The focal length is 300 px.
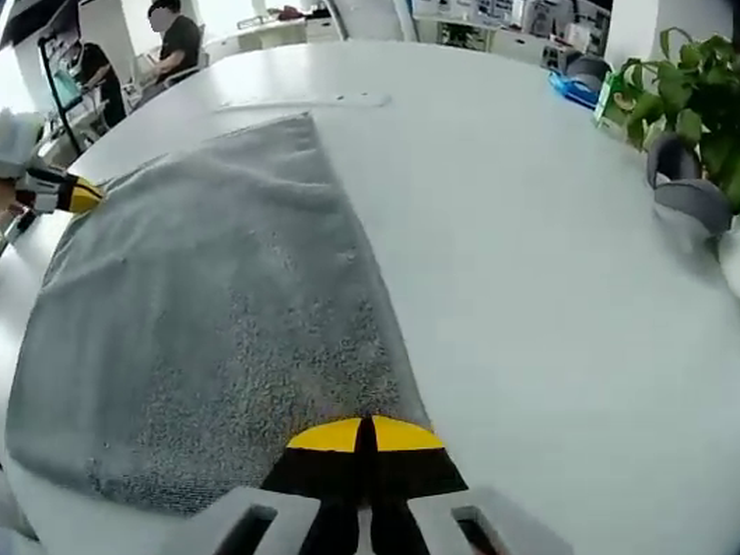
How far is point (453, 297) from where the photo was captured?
6.23 inches

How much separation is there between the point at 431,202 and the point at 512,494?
7.41 inches

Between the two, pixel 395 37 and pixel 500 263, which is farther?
pixel 395 37

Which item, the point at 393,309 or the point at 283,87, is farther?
the point at 283,87

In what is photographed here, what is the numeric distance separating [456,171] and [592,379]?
0.611ft

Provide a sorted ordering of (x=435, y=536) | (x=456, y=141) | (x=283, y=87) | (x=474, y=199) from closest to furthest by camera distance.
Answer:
1. (x=435, y=536)
2. (x=474, y=199)
3. (x=456, y=141)
4. (x=283, y=87)

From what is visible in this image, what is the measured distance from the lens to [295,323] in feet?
0.483

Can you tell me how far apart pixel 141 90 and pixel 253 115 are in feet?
13.841

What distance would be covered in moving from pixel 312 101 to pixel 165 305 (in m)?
0.318

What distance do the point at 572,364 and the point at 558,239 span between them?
0.312ft

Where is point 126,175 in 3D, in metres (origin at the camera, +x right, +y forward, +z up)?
(-0.316, 0.273, 0.138)

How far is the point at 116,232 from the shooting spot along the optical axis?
0.206 meters

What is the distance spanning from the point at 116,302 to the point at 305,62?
617 mm

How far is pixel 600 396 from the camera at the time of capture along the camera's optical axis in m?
0.117

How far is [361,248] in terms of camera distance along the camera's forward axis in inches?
7.07

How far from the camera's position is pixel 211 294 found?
15.9 centimetres

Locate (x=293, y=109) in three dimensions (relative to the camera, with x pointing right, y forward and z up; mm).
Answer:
(-96, 326, 215)

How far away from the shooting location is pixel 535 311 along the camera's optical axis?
0.151 meters

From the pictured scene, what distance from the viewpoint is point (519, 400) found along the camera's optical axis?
4.83 inches

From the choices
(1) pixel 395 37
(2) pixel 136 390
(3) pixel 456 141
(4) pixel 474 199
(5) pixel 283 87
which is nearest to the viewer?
(2) pixel 136 390

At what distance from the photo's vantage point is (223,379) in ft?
0.422

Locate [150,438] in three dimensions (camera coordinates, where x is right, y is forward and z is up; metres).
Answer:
(-0.115, 0.106, -0.084)

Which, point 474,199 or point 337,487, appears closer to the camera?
point 337,487
